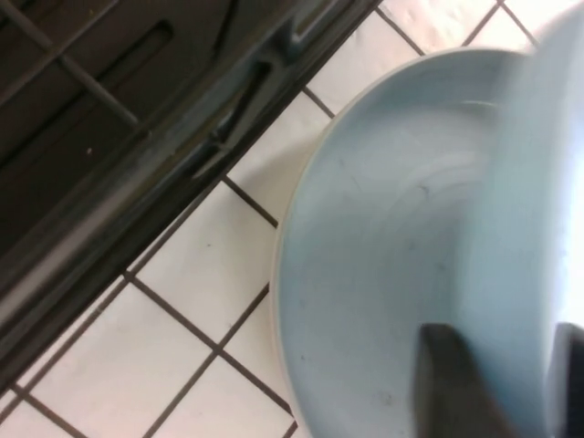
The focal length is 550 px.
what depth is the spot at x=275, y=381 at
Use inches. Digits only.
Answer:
8.1
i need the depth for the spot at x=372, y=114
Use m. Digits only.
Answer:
0.208
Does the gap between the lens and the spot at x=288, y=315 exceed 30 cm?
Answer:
No.
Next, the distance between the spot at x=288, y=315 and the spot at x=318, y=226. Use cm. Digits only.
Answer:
3.4
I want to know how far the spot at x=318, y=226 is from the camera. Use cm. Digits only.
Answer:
20.4
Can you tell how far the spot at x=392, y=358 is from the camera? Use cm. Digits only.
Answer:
20.9
